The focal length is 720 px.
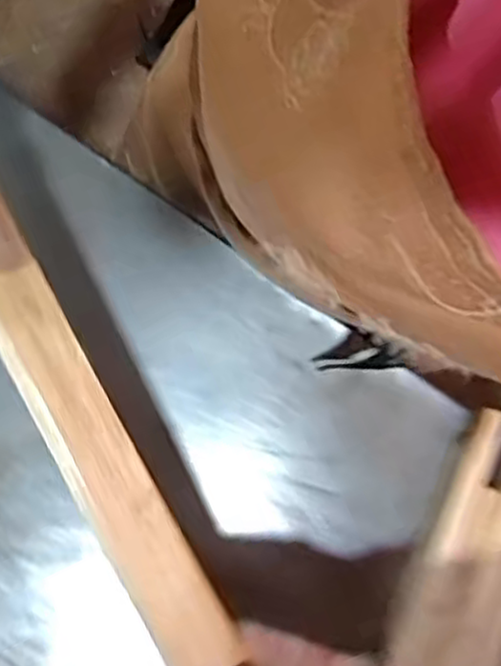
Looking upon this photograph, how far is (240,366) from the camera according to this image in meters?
0.611

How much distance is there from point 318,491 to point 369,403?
0.265 ft

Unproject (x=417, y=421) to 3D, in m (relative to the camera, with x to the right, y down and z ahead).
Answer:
(0.127, 0.065, 0.632)

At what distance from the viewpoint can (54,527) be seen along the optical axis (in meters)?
0.576

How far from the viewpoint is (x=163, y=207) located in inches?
24.26

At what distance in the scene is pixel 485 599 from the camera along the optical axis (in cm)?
56.2

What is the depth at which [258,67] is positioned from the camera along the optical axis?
0.254m

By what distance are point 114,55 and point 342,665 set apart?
1.250 meters

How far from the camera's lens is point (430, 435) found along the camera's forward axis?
2.076ft

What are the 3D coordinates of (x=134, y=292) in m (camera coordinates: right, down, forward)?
(-0.099, -0.036, 0.599)

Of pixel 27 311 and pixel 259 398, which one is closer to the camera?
pixel 27 311

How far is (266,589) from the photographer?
62.6 cm

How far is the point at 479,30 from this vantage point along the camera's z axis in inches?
7.52

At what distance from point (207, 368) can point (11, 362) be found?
9.78 inches

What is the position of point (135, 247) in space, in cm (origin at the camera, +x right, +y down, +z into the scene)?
(-9.9, -7.4, 60.0)

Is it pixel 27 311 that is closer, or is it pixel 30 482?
pixel 27 311

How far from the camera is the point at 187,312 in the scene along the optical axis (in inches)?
23.93

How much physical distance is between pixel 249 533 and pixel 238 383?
0.367 ft

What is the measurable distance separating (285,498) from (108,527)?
0.235m

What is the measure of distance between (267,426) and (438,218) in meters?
0.419
